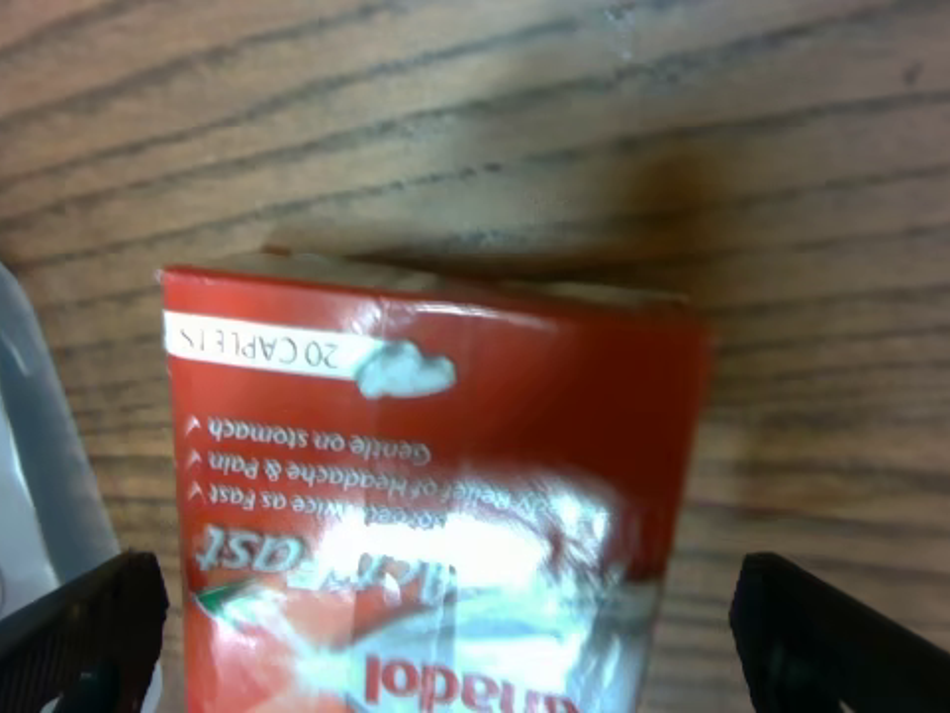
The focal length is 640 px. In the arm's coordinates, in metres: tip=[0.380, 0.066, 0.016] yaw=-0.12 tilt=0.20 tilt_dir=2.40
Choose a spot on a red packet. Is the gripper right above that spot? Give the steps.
Red packet: at (434, 424)
Spot straight below the gripper: (438, 589)
Error right in the image: about 0.000 m
Error up in the image: about 0.029 m
Image right, in the arm's axes = (cos(yaw), sin(yaw)) = (cos(-0.12), sin(-0.12)) = (0.993, -0.120)
Image up, in the arm's axes = (-sin(yaw), cos(yaw)) = (0.120, 0.993)
Move = error right * image right + error up * image up = 0.000 * (0.993, -0.120) + 0.029 * (0.120, 0.993) = (0.003, 0.029) m
New position = tip + move = (0.380, 0.066) + (0.003, 0.029) = (0.383, 0.095) m
Distance to move = sqrt(0.003^2 + 0.029^2) = 0.029 m
Lined up (within 0.02 m)? 0.029 >= 0.02, so no
